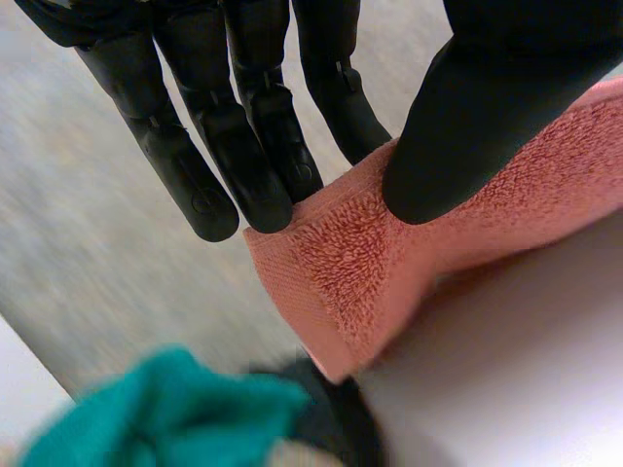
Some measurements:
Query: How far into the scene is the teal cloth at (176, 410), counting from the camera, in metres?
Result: 0.266m
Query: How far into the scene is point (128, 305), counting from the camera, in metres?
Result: 0.499m
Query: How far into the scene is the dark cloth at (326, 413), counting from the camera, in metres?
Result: 0.301m
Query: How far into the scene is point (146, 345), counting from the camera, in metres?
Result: 0.506m
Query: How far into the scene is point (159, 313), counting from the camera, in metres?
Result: 0.508m
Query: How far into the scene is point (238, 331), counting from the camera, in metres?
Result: 0.532m
